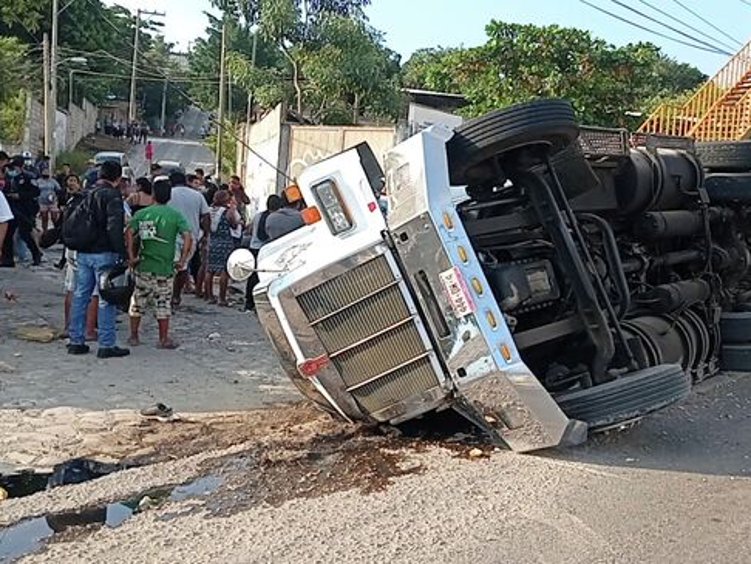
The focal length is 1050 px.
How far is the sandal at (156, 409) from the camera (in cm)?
706.1
